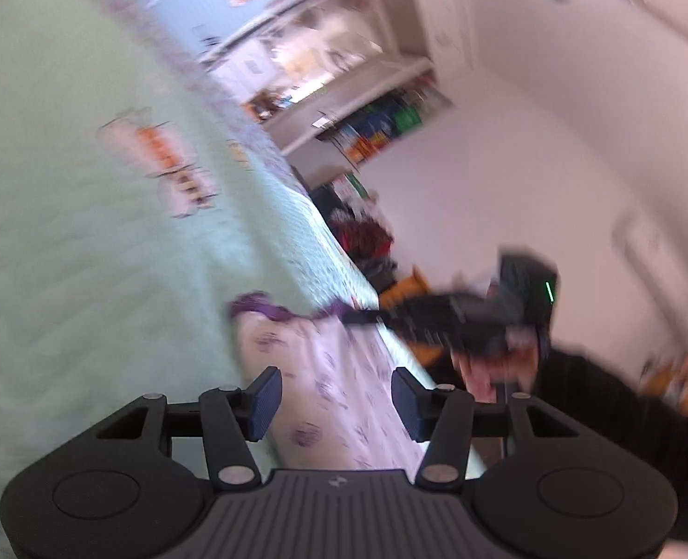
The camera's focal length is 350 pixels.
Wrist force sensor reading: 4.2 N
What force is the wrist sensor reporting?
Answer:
The wrist sensor is reporting a force of 4.2 N.
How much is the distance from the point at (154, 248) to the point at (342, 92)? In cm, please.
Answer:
I get 296 cm.
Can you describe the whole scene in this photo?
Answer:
A tilted view shows a pale green quilted cover with a butterfly design, with a light patterned cloth with purple trim lying at its edge. A person's hand on the right holds a black gripper-like device near the cloth. Behind them are a white wall and cluttered shelves, and a pair of black gripper fingers sits at the bottom of the view.
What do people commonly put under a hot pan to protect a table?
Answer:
A trivet
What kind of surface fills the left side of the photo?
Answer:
A pale green quilted bed cover
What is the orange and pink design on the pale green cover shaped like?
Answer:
A butterfly
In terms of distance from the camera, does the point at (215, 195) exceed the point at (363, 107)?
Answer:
no
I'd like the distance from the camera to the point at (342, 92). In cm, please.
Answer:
I'd estimate 269 cm.
